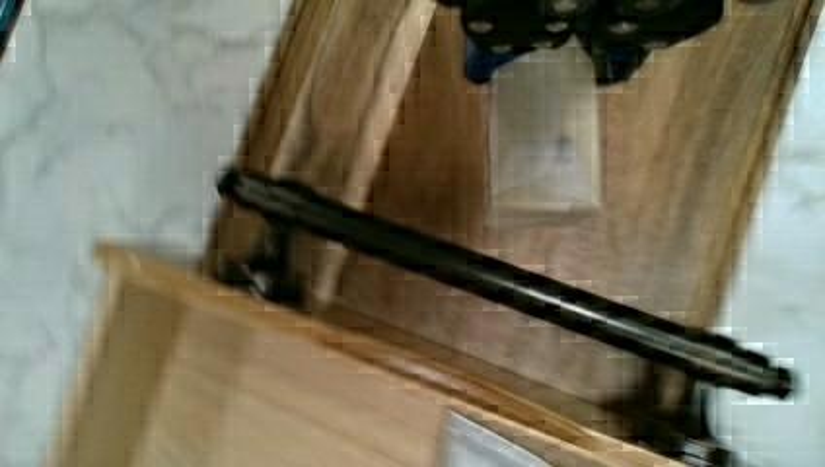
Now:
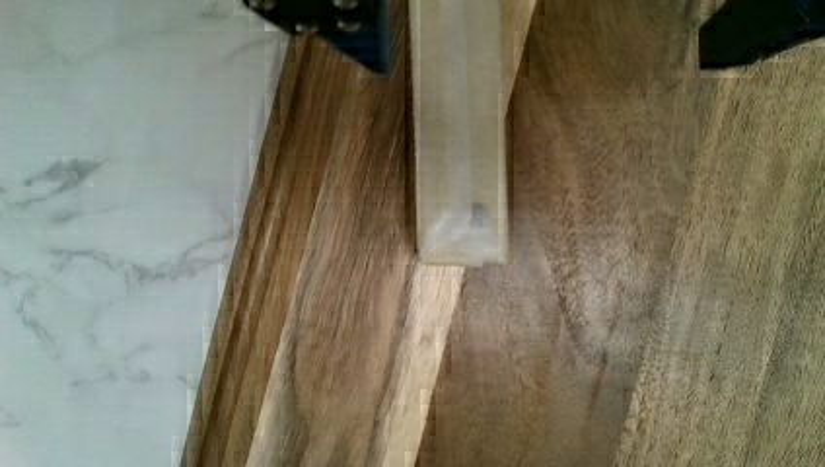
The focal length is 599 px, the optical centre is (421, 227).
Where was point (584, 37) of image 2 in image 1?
out of view
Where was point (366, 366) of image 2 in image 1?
[356, 102]
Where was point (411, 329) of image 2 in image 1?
[386, 82]
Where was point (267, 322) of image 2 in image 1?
[300, 71]
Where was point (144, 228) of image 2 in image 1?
[230, 21]
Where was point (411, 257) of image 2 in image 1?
[390, 39]
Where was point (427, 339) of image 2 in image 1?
[394, 88]
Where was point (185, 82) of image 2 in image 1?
out of view
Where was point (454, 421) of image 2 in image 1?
[405, 138]
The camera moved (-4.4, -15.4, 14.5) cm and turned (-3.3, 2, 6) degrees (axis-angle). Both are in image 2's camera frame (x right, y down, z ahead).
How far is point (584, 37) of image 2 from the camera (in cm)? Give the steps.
In image 1: out of view, so can't triangulate
Depth ≈ 23.2 cm
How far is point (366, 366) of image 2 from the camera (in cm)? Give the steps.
In image 1: (356, 102)
Lens distortion: small
With the camera's turn undone = (356, 102) rotated by (3.3, -2, -6) degrees = (319, 74)
Disparity in y = 74 - 366 = -292 px
Pixels from centre = 74 - 227 = -153 px
Depth = (focal length × move down - pixels from centre × move ahead) / disparity = (599 × (-15.4) - (-153) × 14.5) / (-292) = (-9224.6 - (-2218.5)) / (-292) = -7006.1 / (-292) = 24.0 cm
